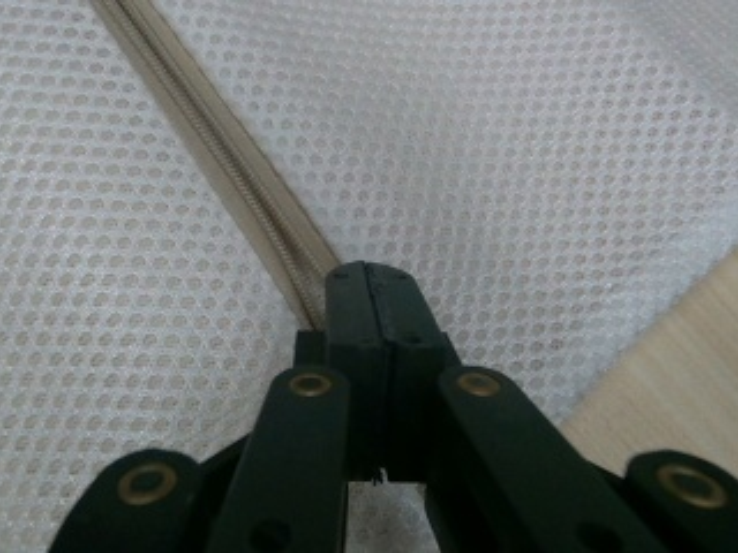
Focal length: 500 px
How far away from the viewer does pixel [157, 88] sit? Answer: Maybe 12.0 centimeters.
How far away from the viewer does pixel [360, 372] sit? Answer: Maybe 7.1 centimeters.
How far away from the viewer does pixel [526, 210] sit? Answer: Maybe 12.7 centimeters.
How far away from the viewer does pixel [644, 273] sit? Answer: Maybe 12.6 centimeters.
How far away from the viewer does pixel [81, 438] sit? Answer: Maybe 8.7 centimeters.
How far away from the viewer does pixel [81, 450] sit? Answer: Maybe 8.7 centimeters.
